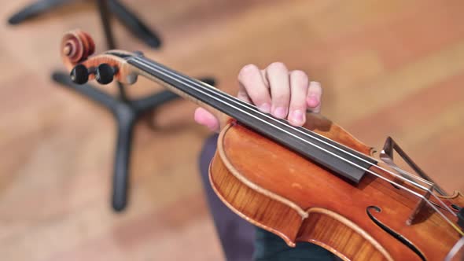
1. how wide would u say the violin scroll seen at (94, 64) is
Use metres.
0.049
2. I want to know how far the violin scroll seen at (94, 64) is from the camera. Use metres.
0.822
